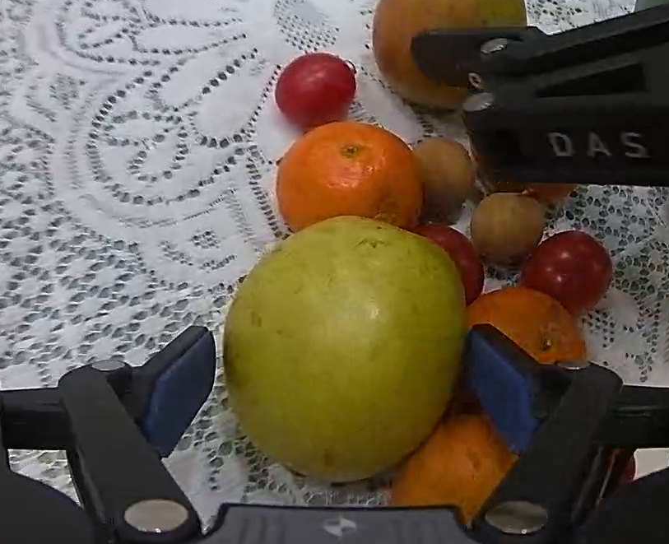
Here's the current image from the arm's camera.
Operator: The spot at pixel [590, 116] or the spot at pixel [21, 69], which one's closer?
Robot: the spot at pixel [590, 116]
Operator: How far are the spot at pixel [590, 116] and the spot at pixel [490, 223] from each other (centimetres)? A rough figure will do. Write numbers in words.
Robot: ten centimetres
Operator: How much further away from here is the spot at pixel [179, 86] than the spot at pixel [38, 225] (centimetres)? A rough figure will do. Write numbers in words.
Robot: four centimetres
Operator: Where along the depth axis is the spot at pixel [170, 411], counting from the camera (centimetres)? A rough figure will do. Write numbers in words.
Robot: twelve centimetres
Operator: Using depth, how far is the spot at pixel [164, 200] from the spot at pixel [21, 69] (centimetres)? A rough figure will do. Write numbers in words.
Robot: nine centimetres
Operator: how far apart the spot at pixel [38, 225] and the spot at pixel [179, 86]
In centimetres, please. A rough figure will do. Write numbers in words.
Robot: eight centimetres
